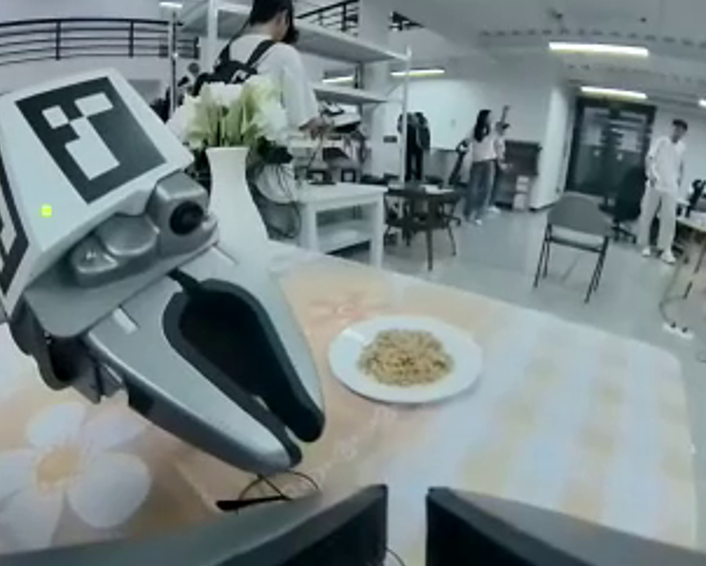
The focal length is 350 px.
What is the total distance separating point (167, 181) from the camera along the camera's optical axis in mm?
154

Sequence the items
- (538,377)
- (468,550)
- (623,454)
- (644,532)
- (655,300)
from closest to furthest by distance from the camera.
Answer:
(468,550) < (644,532) < (623,454) < (538,377) < (655,300)

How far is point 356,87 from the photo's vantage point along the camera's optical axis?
3.380 meters

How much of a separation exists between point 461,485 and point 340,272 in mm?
429

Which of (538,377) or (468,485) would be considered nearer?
(468,485)

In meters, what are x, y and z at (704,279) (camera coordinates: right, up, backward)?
(3.024, 0.097, -2.126)

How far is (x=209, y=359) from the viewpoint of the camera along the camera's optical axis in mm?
192

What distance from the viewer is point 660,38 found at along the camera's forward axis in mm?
2835

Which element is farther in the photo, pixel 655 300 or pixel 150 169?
pixel 655 300

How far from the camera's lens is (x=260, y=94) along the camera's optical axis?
474 mm

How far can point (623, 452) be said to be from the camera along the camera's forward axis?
20.2cm

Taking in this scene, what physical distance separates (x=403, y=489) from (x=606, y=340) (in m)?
0.325

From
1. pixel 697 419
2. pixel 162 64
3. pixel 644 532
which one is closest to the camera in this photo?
pixel 644 532

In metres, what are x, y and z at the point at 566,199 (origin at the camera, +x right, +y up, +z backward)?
(1.515, 0.631, -2.204)

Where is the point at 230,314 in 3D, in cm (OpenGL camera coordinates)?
(-6.5, -1.6, -18.3)

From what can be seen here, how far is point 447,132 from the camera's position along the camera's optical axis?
17.330 feet

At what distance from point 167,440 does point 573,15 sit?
5.130 metres

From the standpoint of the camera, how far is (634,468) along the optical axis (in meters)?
0.186

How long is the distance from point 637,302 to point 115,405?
3.149m

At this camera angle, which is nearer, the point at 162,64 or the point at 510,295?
the point at 510,295

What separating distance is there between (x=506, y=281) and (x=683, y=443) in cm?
265.7

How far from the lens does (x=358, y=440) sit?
0.818ft

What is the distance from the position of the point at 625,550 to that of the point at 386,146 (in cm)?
348.8
